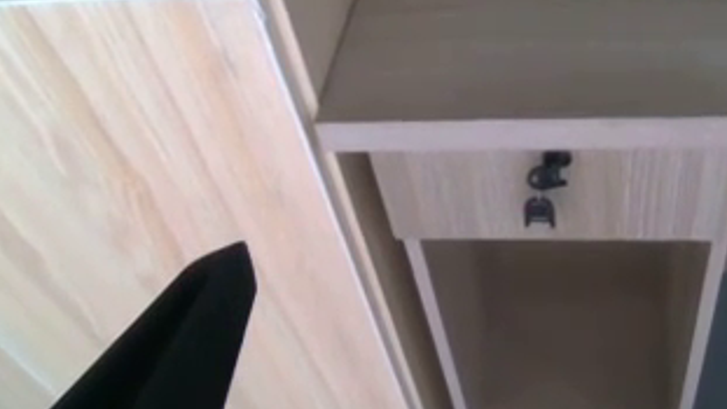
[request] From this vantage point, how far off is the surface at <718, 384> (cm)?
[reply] 100.1
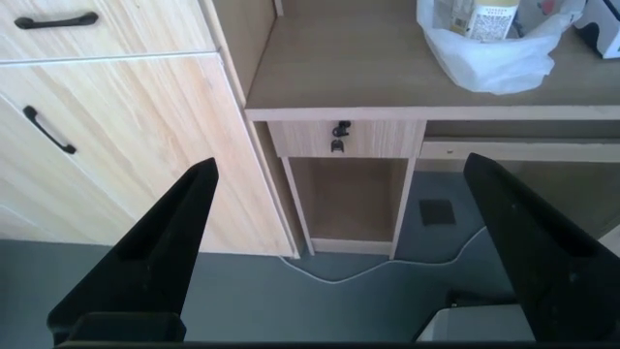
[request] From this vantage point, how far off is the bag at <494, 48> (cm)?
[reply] 44.9
